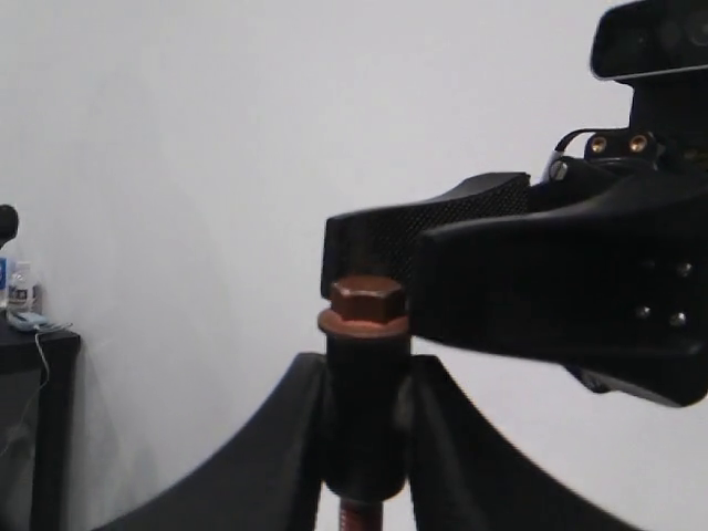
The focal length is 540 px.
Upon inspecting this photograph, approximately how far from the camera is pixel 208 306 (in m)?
0.87

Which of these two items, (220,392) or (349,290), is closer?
(349,290)

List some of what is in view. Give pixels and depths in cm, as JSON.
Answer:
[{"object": "bolt", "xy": [365, 302], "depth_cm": 10.4}, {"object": "sleeve", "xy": [365, 425], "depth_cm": 10.2}]

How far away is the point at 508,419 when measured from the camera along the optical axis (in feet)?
2.02

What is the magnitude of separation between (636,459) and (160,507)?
1.961 feet

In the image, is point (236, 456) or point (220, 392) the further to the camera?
point (220, 392)

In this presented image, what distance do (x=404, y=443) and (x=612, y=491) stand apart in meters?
0.56

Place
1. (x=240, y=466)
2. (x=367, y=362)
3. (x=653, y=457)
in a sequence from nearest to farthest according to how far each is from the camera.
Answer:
(x=240, y=466) < (x=367, y=362) < (x=653, y=457)

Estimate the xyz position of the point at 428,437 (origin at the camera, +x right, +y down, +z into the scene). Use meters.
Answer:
(0.012, 0.032, 0.090)

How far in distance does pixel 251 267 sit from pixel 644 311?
0.72 metres

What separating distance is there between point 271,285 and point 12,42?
0.82 metres

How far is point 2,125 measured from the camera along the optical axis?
3.877 ft

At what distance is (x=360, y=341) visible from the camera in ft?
0.33

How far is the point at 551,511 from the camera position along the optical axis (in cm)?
6.4

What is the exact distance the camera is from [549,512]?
64 mm

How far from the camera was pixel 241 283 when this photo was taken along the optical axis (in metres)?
0.82

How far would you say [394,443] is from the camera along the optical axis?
0.10 metres

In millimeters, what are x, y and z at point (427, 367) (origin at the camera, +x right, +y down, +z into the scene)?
(14, 25, 108)
